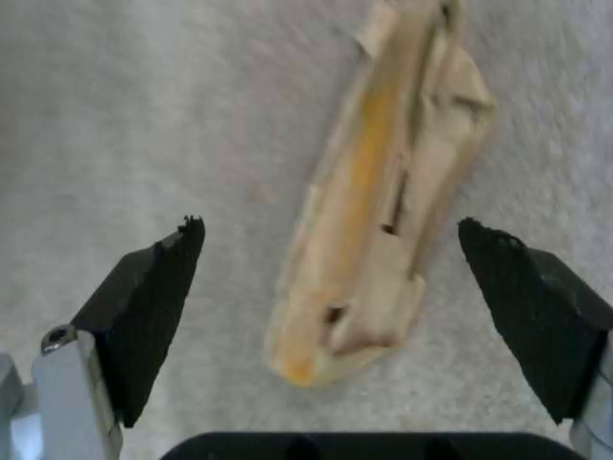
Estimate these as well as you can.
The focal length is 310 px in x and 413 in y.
[request] depth from camera for point column 72, row 264
I need it in metres. Number only.
[reply] 0.247
[request] Does point column 219, row 345 or point column 298, row 315 sit farther from the camera?
[reply] point column 219, row 345
[request] I want to know how far point column 352, row 357 is from the camera. I need it in metres. Number only.
[reply] 0.192
